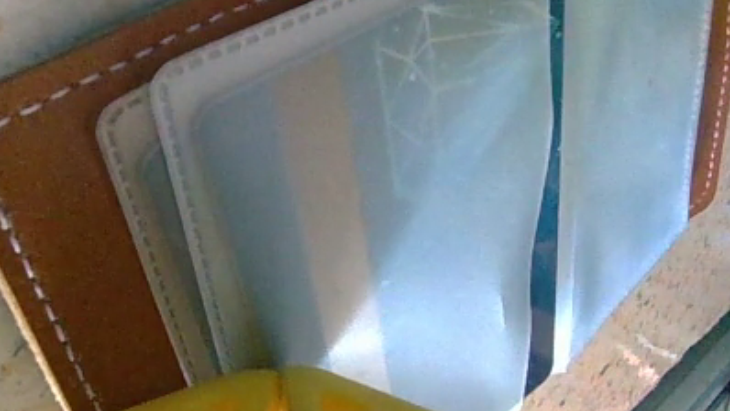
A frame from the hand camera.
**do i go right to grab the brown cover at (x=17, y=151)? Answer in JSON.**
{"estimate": false}

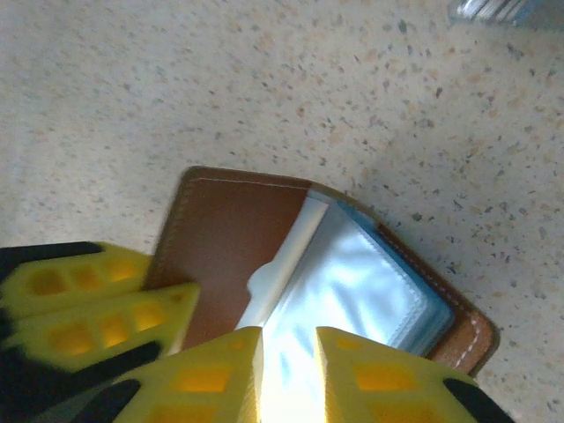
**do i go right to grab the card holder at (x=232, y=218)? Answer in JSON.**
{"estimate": false}

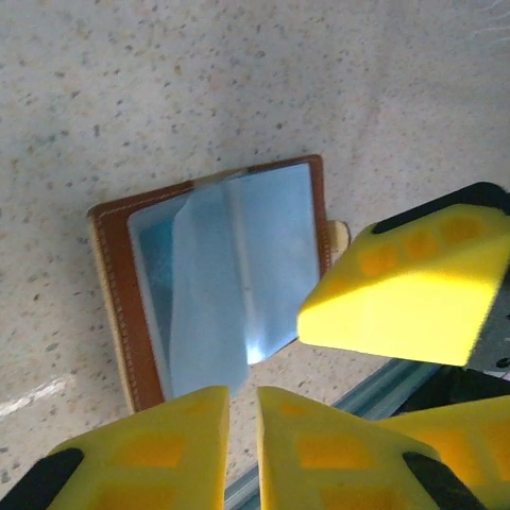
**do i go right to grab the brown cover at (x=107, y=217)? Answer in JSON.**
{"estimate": false}

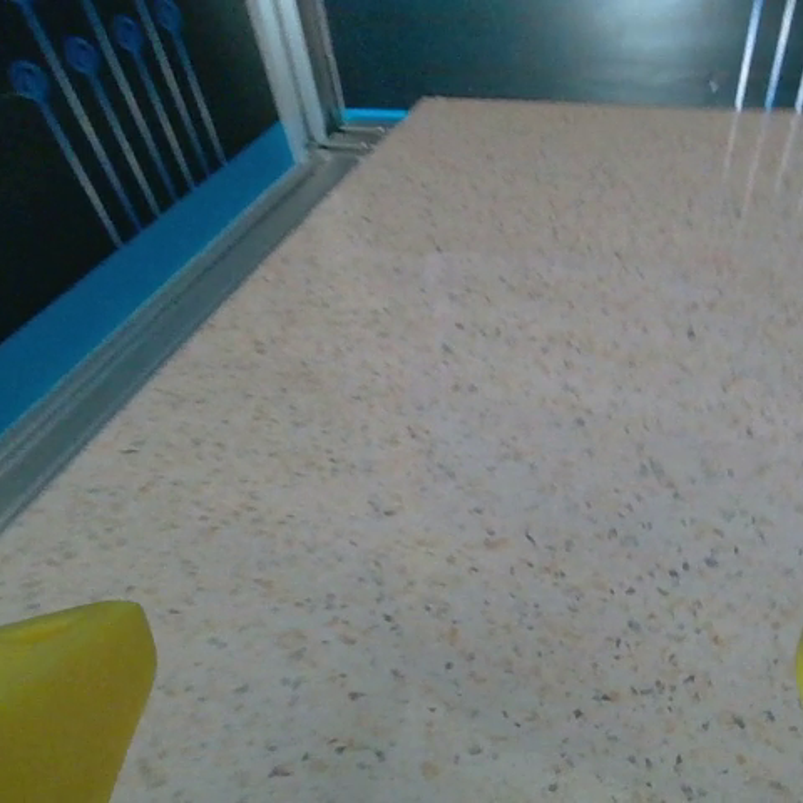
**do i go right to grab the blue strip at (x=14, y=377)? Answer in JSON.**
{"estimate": false}

